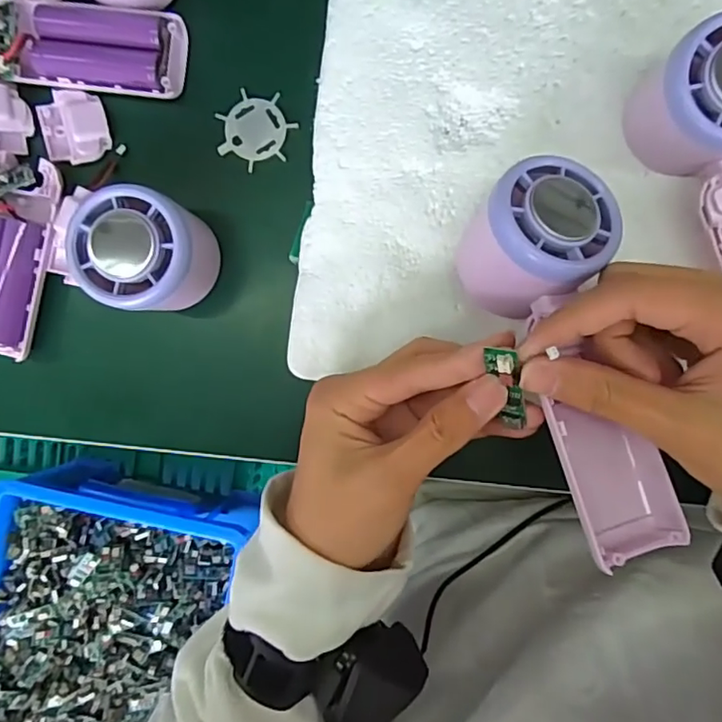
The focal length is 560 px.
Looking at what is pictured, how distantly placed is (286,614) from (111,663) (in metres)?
0.43

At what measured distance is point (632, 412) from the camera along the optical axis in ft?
0.69

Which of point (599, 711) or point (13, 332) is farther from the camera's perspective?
point (13, 332)

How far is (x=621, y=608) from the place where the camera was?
0.988ft

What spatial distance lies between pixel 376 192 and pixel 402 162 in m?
0.02

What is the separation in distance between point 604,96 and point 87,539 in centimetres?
57.1

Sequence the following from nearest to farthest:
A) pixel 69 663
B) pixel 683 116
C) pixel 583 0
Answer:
pixel 683 116, pixel 583 0, pixel 69 663

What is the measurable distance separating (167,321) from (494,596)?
0.27m

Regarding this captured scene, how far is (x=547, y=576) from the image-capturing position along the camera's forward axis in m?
0.36

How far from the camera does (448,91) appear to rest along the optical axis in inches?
11.03

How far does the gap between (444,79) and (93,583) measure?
548 millimetres

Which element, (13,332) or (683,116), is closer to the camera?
(683,116)

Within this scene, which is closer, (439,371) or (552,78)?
(439,371)

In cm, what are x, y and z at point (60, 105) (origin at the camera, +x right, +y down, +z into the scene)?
(-15.9, -13.6, 29.6)

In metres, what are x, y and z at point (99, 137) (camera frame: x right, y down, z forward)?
(-0.139, -0.120, 0.299)

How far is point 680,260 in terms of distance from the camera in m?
0.28

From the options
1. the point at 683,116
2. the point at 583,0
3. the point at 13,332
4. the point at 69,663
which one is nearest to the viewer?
the point at 683,116

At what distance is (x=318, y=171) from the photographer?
288 millimetres

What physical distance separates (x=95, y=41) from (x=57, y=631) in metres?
0.54

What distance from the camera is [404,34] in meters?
0.28

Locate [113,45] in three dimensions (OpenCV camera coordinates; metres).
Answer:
(-0.126, -0.162, 0.283)

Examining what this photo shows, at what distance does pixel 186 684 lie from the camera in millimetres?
290

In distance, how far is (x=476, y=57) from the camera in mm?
276
